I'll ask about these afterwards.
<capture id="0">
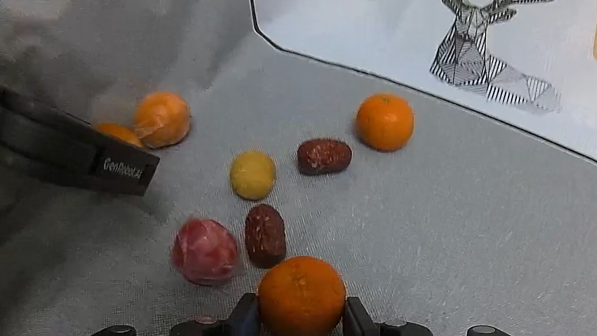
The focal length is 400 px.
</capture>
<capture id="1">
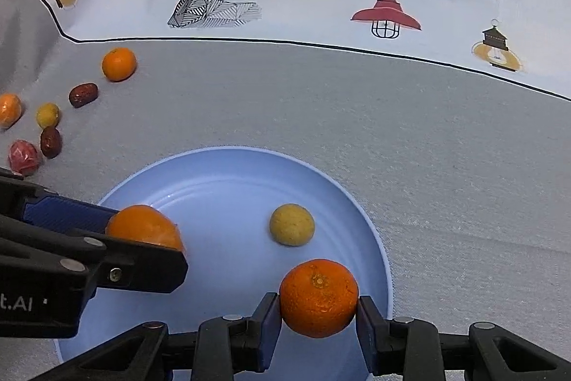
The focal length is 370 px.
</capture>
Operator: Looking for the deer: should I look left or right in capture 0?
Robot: right
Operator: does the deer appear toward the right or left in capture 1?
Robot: left
